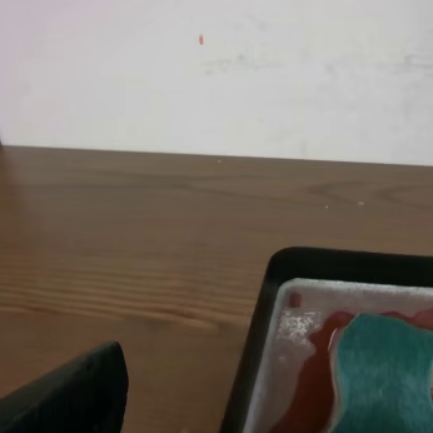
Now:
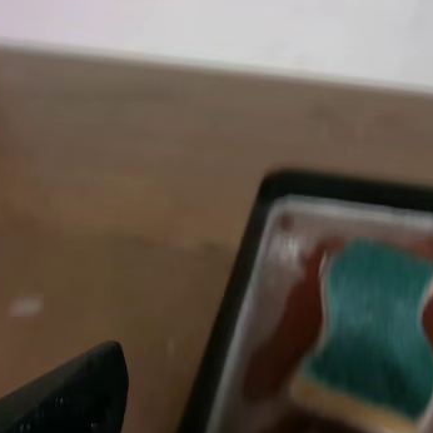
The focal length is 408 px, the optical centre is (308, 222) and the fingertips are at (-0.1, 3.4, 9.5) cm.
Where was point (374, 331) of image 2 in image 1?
[385, 406]
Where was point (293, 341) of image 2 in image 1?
[304, 420]
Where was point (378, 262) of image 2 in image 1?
[385, 335]
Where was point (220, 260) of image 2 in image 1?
[233, 341]
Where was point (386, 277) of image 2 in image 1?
[393, 349]
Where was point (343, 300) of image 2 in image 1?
[353, 376]
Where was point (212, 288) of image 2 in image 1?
[224, 370]
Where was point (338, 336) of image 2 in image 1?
[349, 413]
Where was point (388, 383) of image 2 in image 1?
out of view
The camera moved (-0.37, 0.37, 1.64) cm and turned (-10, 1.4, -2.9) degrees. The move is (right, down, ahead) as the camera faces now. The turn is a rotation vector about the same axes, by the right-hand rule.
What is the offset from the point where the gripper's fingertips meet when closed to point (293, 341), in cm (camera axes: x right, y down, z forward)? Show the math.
Same point in image 1: (304, 420)
Lens distortion: small
Without the rotation = (304, 420) rotated by (10, -1.4, 2.9) degrees = (287, 338)
Parallax in x = 287 - 293 = -6 px, too small to triangulate
Depth by eye ≈ 25.3 cm
Right of the camera = (x - centre x) × depth / focal length = (293 - 308) × 25.3 / 408 = -0.9 cm
Down from the camera = (y - centre y) × depth / focal length = (341 - 222) × 25.3 / 408 = 7.4 cm
From the fingertips = (right, down, depth) - fingertips = (-0.9, 7.4, 25.3) - (-0.1, 3.4, 9.5) = (-0.8, 4.0, 15.8) cm
Between the fingers? no
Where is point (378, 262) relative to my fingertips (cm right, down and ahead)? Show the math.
Same point in image 1: (385, 335)
Lens distortion: small
Without the rotation = (385, 335) rotated by (10, -1.4, 2.9) degrees = (369, 264)
Parallax in x = 369 - 378 = -9 px, too small to triangulate
Depth by eye ≈ 27.7 cm
Right of the camera = (x - centre x) × depth / focal length = (378 - 308) × 27.7 / 408 = 4.8 cm
Down from the camera = (y - centre y) × depth / focal length = (262 - 222) × 27.7 / 408 = 2.7 cm
From the fingertips = (right, down, depth) - fingertips = (4.8, 2.7, 27.7) - (-0.1, 3.4, 9.5) = (4.9, -0.7, 18.2) cm
Between the fingers? no
